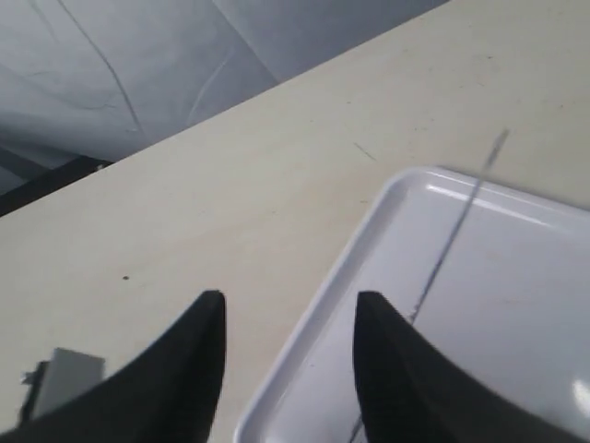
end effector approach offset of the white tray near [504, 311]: 13.7 cm
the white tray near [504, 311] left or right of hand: right
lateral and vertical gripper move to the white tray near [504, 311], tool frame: 13.2 cm to the right, then 8.9 cm down
